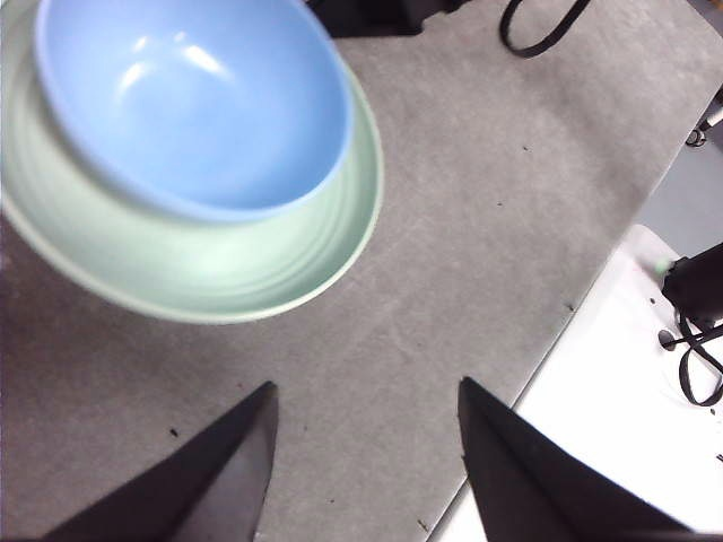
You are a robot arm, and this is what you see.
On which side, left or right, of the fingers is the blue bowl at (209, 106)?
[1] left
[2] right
[1]

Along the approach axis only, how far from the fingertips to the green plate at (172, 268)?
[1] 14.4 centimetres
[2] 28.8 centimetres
[1]

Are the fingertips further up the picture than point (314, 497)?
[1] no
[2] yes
[2]

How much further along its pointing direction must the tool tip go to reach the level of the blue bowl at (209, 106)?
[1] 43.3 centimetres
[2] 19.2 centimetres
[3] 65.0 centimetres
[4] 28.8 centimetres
[2]

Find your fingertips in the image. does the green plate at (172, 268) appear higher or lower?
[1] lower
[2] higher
[2]

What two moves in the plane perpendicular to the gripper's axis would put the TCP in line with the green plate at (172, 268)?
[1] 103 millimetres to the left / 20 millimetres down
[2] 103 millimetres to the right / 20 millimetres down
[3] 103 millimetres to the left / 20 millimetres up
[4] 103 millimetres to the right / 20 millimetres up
[1]

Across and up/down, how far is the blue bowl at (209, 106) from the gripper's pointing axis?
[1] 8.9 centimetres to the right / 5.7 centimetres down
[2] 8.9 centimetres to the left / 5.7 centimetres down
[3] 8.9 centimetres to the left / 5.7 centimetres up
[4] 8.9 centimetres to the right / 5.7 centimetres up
[3]

